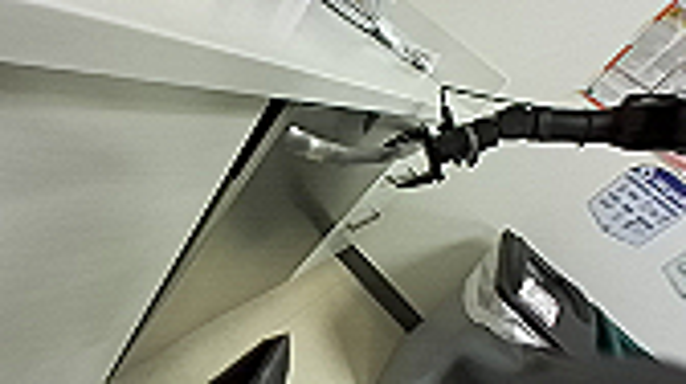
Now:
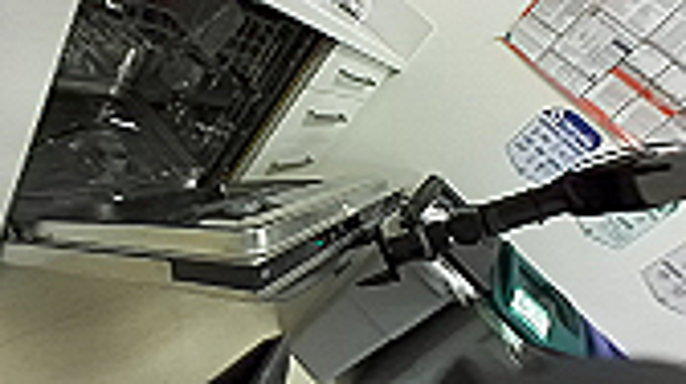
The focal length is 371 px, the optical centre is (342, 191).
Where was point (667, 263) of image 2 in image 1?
out of view
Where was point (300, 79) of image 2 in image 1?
hidden
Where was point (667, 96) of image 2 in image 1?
out of view
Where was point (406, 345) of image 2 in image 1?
out of view
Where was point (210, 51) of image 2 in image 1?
hidden
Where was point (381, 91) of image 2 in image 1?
hidden
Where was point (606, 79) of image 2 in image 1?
out of view
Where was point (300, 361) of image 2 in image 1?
out of view
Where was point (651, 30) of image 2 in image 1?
out of view
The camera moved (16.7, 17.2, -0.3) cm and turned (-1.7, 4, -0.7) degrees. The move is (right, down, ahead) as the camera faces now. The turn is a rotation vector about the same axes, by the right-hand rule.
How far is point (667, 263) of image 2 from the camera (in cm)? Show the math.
Match in image 1: out of view, so can't triangulate
Depth ≈ 120.8 cm
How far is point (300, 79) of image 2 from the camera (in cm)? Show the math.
Match in image 1: hidden, so can't triangulate
Depth ≈ 105.4 cm
